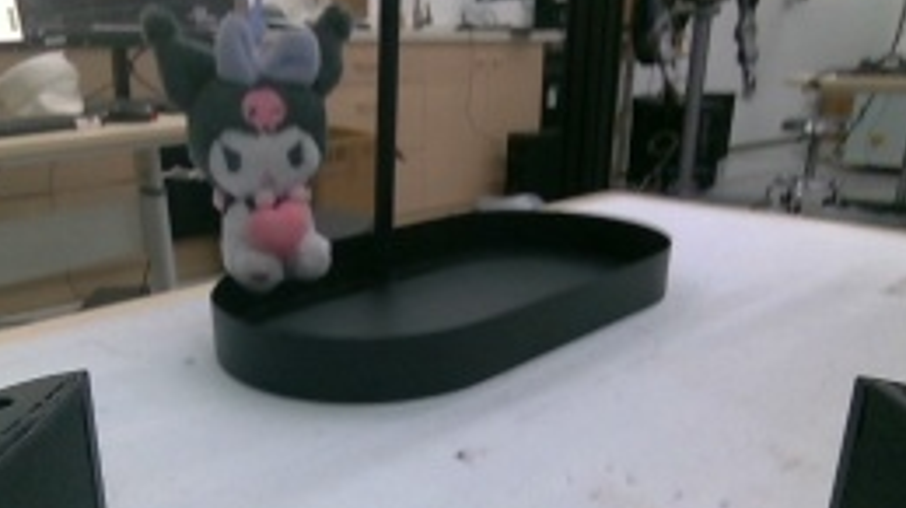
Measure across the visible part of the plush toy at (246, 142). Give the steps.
Real span ≈ 12.3 cm
Endpoints: (246, 15), (246, 285)
Apparent span = 285 - 15 = 270 px
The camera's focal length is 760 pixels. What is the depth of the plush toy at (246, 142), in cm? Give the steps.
Distance = focal length · real span / apparent span = 760 · 12.3 / 270 = 34.6 cm
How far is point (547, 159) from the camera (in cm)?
324.2
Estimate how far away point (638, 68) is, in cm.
358.0
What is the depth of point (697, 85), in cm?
335.5
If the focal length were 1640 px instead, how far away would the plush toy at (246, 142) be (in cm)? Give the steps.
Distance = focal length · real span / apparent span = 1640 · 12.3 / 270 = 74.7 cm
